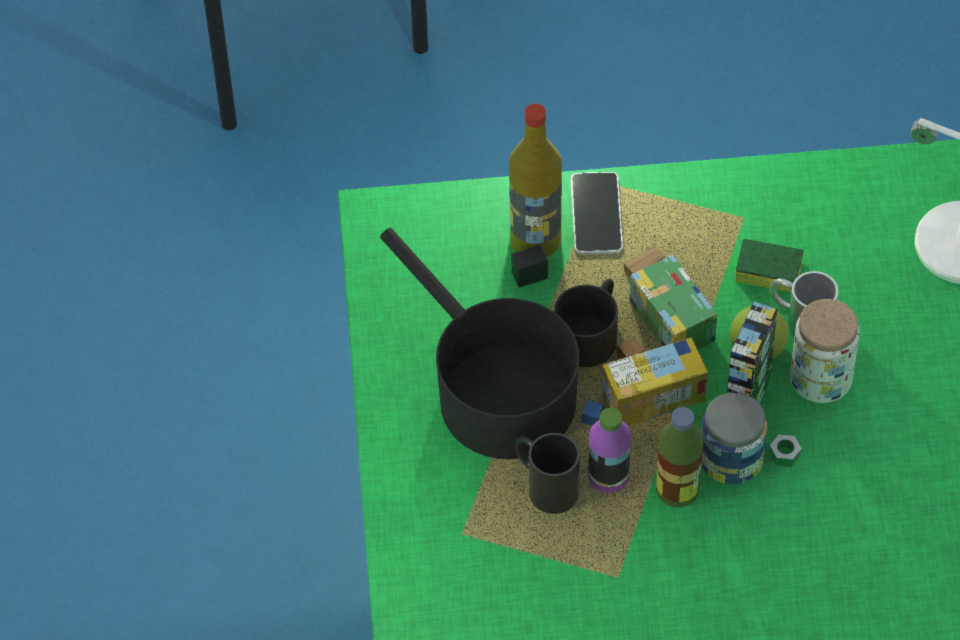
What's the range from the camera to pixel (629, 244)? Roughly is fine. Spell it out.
four hundred forty centimetres

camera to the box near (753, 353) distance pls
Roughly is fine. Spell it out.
four hundred seven centimetres

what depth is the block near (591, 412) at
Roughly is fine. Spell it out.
four hundred twenty-one centimetres

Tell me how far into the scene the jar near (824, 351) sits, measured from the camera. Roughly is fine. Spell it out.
four hundred thirteen centimetres

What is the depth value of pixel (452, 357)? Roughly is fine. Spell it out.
four hundred twenty-five centimetres

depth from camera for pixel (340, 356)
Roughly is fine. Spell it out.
five hundred three centimetres

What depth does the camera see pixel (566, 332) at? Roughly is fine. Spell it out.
four hundred nineteen centimetres

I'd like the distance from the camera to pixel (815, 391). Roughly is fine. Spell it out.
four hundred twenty-one centimetres

